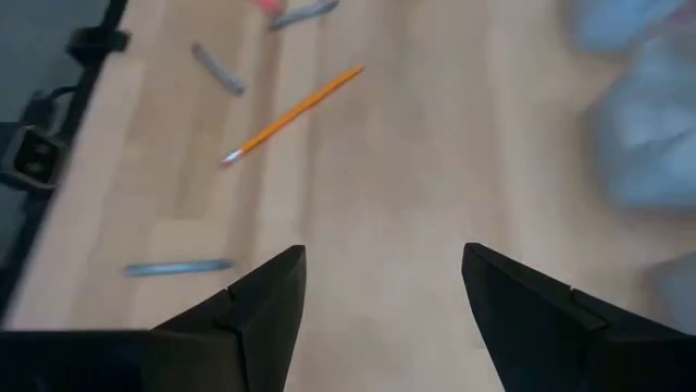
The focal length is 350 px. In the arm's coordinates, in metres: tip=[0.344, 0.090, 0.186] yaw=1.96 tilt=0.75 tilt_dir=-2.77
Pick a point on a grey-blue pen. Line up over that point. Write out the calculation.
Grey-blue pen: at (168, 268)
Where the gripper would land: (359, 311)
Error right in the picture ≈ -0.160 m
Error up in the picture ≈ 0.033 m
Picture right, in the arm's axes = (cos(yaw), sin(yaw)) = (cos(1.96), sin(1.96)) = (-0.379, 0.925)
Picture up, in the arm's axes = (-sin(yaw), cos(yaw)) = (-0.925, -0.379)
Move = error right × picture right + error up × picture up = -0.160 × (-0.379, 0.925) + 0.033 × (-0.925, -0.379) = (0.030, -0.161) m
Target = tip + move = (0.344, 0.090) + (0.030, -0.161) = (0.374, -0.071) m
Distance to move = √(0.030² + (-0.161)²) = 0.164 m
Lined up to begin with (within 0.02 m)? 0.164 ≥ 0.02, so no
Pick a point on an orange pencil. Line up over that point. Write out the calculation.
Orange pencil: at (318, 97)
Where the gripper would land: (359, 311)
Error right in the picture ≈ -0.041 m
Error up in the picture ≈ 0.209 m
Picture right, in the arm's axes = (cos(yaw), sin(yaw)) = (cos(1.96), sin(1.96)) = (-0.379, 0.925)
Picture up, in the arm's axes = (-sin(yaw), cos(yaw)) = (-0.925, -0.379)
Move = error right × picture right + error up × picture up = -0.041 × (-0.379, 0.925) + 0.209 × (-0.925, -0.379) = (-0.178, -0.117) m
Target = tip + move = (0.344, 0.090) + (-0.178, -0.117) = (0.166, -0.027) m
Distance to move = √((-0.178)² + (-0.117)²) = 0.213 m
Lined up to begin with (within 0.02 m)? 0.213 ≥ 0.02, so no
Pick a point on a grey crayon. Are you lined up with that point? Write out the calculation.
Grey crayon: at (231, 81)
Where the gripper would land: (359, 311)
Error right in the picture ≈ -0.131 m
Error up in the picture ≈ 0.226 m
Picture right, in the arm's axes = (cos(yaw), sin(yaw)) = (cos(1.96), sin(1.96)) = (-0.379, 0.925)
Picture up, in the arm's axes = (-sin(yaw), cos(yaw)) = (-0.925, -0.379)
Move = error right × picture right + error up × picture up = -0.131 × (-0.379, 0.925) + 0.226 × (-0.925, -0.379) = (-0.159, -0.207) m
Target = tip + move = (0.344, 0.090) + (-0.159, -0.207) = (0.185, -0.117) m
Distance to move = √((-0.159)² + (-0.207)²) = 0.261 m
Lined up (within 0.02 m)? 0.261 ≥ 0.02, so no
